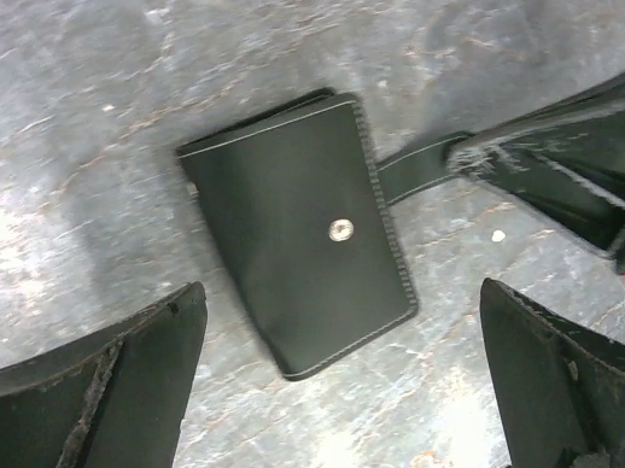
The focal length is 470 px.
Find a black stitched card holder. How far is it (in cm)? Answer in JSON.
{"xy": [291, 200], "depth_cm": 18.6}
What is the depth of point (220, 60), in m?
0.186
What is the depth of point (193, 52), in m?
0.182
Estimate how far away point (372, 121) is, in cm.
21.8
